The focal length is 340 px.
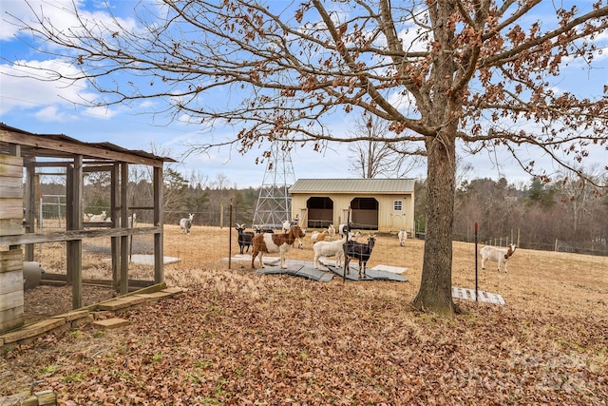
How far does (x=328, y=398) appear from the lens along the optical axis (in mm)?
3332

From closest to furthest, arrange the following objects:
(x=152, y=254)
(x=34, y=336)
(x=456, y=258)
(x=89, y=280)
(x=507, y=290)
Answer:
(x=34, y=336)
(x=89, y=280)
(x=507, y=290)
(x=152, y=254)
(x=456, y=258)

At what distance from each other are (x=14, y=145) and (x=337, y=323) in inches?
195

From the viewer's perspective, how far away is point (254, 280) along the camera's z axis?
8359 mm

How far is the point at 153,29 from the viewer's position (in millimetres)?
5320

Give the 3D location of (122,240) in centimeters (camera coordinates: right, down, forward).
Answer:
(-322, 66, 606)

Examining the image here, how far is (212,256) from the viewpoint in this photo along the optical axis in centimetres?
1291

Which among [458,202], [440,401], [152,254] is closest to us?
[440,401]

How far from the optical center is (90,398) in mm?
2994

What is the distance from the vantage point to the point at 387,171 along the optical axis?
8570mm

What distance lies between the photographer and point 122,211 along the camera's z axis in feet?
21.6

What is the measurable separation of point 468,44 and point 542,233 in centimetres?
3667

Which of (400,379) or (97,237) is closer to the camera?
(400,379)

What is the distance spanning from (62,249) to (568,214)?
4197cm

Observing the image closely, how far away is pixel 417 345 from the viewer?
4723mm

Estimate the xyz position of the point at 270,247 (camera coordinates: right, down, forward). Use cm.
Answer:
(-103, 137, 1051)

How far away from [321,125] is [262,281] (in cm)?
418

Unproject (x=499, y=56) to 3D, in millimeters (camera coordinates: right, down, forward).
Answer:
(3016, -2260, 5293)

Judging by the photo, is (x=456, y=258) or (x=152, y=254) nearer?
(x=152, y=254)

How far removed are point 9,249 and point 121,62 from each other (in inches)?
126

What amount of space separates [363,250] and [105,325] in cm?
669

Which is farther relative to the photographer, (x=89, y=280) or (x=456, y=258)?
(x=456, y=258)

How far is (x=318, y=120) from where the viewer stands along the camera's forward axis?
6062 mm
